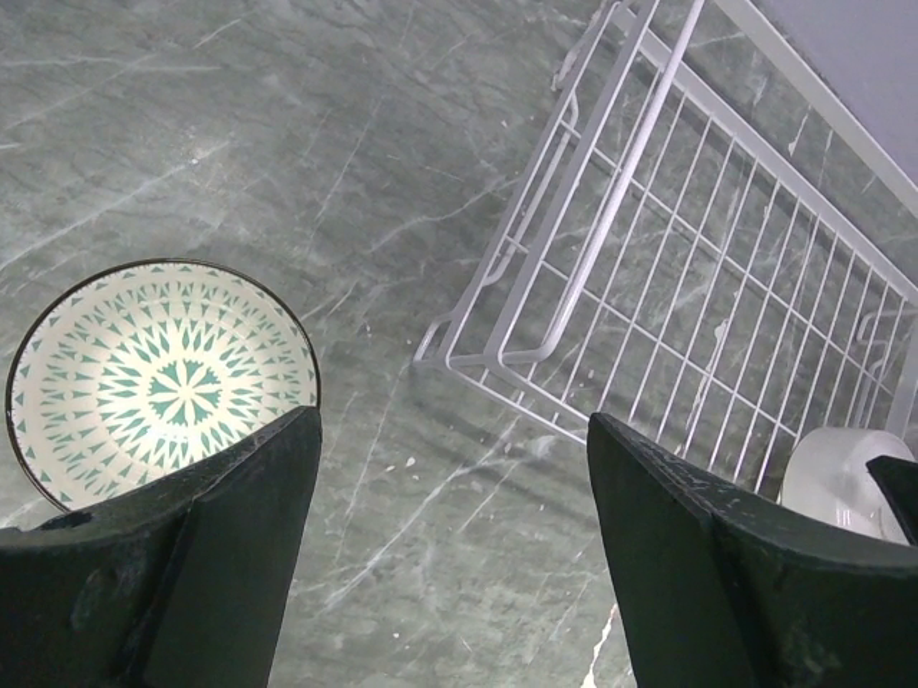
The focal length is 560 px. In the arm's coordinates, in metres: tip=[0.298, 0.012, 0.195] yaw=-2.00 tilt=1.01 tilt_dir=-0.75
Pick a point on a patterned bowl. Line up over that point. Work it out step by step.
Patterned bowl: at (161, 361)
Where the gripper would land: (316, 400)
Gap right in the image: about -0.079 m
Gap up in the image: about 0.020 m
Image right, in the arm's axes = (cos(yaw), sin(yaw)) = (cos(-2.00), sin(-2.00)) = (-0.416, -0.909)
Image up, in the arm's axes = (-sin(yaw), cos(yaw)) = (0.909, -0.416)
Move = gap right * image right + gap up * image up = -0.079 * (-0.416, -0.909) + 0.020 * (0.909, -0.416) = (0.051, 0.063) m
New position = tip + move = (0.298, 0.012) + (0.051, 0.063) = (0.349, 0.075) m
Length of the move = sqrt(0.051^2 + 0.063^2) = 0.081 m
Lined up before the move (within 0.02 m)? 0.081 >= 0.02, so no
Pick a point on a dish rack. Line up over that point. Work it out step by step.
Dish rack: at (670, 285)
Where the gripper would land: (316, 400)
Gap right in the image: about 0.267 m
Gap up in the image: about 0.086 m
Image right, in the arm's axes = (cos(yaw), sin(yaw)) = (cos(-2.00), sin(-2.00)) = (-0.416, -0.909)
Image up, in the arm's axes = (-sin(yaw), cos(yaw)) = (0.909, -0.416)
Move = gap right * image right + gap up * image up = 0.267 * (-0.416, -0.909) + 0.086 * (0.909, -0.416) = (-0.033, -0.278) m
New position = tip + move = (0.298, 0.012) + (-0.033, -0.278) = (0.265, -0.266) m
Length of the move = sqrt((-0.033)^2 + (-0.278)^2) = 0.280 m
Lined up before the move (within 0.02 m)? 0.280 >= 0.02, so no
